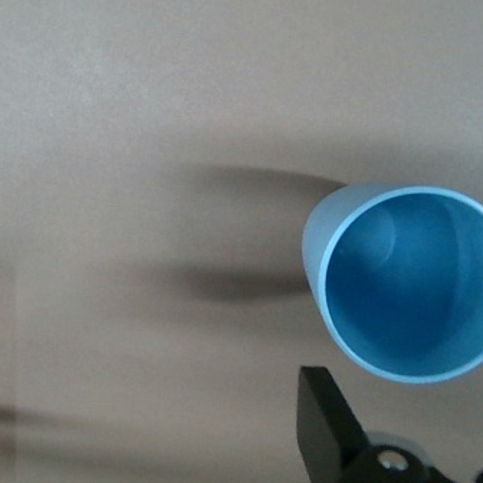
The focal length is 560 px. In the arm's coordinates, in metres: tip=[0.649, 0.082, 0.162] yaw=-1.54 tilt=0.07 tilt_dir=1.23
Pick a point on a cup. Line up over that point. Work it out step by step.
Cup: pixel (413, 266)
Going straight down, the gripper lands at: (171, 273)
Gap right in the image ≈ 0.131 m
Gap up in the image ≈ 0.008 m
Image right, in the arm's axes = (cos(yaw), sin(yaw)) = (cos(-1.54), sin(-1.54)) = (0.031, -1.000)
Image up, in the arm's axes = (-sin(yaw), cos(yaw)) = (1.000, 0.031)
Move = gap right · image right + gap up · image up = 0.131 · (0.031, -1.000) + 0.008 · (1.000, 0.031) = (0.012, -0.131) m
New position = tip + move = (0.649, 0.082) + (0.012, -0.131) = (0.661, -0.049) m
Length of the move = √(0.012² + (-0.131)²) = 0.132 m
Lined up already (within 0.02 m)? 0.132 ≥ 0.02, so no
